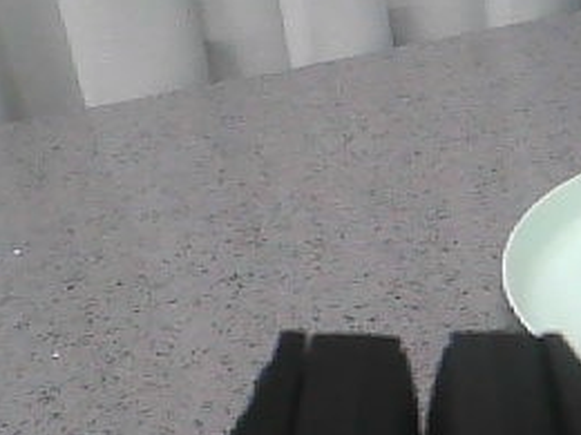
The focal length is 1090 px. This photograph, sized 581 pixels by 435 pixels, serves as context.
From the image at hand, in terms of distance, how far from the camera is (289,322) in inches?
18.64

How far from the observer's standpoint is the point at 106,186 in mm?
624

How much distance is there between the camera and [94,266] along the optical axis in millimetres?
550

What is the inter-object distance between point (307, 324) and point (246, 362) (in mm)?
31

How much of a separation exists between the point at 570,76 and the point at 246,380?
0.992 ft

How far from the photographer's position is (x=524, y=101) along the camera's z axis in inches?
24.27

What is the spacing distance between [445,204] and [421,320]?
0.313 feet

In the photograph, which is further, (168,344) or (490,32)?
(490,32)

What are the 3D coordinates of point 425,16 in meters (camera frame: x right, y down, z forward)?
(0.094, -0.141, 0.759)

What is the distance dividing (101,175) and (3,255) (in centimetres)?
8.4

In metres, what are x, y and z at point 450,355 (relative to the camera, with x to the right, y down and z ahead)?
(0.016, 0.014, 0.111)

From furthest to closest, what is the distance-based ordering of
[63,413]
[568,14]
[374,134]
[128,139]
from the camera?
1. [568,14]
2. [128,139]
3. [374,134]
4. [63,413]

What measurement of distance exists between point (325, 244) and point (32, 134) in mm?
267

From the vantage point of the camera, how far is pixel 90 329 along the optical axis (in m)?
0.50

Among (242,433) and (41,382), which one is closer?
(242,433)

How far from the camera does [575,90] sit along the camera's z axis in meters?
0.61

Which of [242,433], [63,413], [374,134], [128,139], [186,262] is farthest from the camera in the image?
[128,139]

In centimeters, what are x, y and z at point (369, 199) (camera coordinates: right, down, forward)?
(4.0, -0.9, 55.2)

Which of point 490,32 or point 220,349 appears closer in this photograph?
point 220,349

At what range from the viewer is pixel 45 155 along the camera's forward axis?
2.231ft

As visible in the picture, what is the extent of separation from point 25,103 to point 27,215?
0.572 feet

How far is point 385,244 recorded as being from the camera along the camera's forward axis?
0.51 m

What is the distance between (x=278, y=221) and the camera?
550 mm
